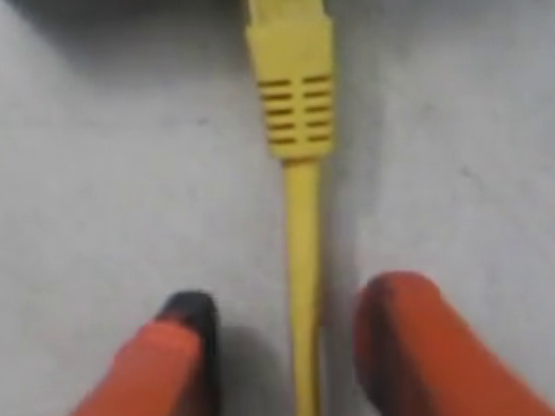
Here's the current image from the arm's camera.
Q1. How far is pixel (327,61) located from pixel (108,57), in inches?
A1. 1.4 in

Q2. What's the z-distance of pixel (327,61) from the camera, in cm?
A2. 11.4 cm

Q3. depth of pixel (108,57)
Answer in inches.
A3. 5.1 in

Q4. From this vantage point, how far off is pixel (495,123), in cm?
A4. 13.6 cm

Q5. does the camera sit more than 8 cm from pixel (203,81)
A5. yes

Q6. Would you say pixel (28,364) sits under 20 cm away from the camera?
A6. yes

